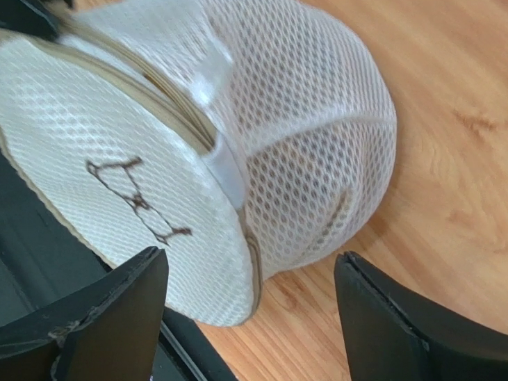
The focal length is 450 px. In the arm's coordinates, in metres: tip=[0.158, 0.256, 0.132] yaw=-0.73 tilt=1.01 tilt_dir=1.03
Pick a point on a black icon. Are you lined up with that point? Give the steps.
Black icon: at (135, 201)
Going straight down, the gripper lands at: (283, 255)
Offset right in the image ≈ -0.057 m
Offset up in the image ≈ 0.023 m
Image right, in the arm's axes = (cos(yaw), sin(yaw)) = (cos(-0.73), sin(-0.73)) = (0.745, -0.667)
Image up, in the arm's axes = (-sin(yaw), cos(yaw)) = (0.667, 0.745)
Move = offset right × image right + offset up × image up = -0.057 × (0.745, -0.667) + 0.023 × (0.667, 0.745) = (-0.027, 0.055) m
Goal = tip + move = (0.158, 0.256) + (-0.027, 0.055) = (0.131, 0.311) m
Distance to move = √((-0.027)² + 0.055²) = 0.061 m
Lined up (within 0.02 m)? 0.061 ≥ 0.02, so no
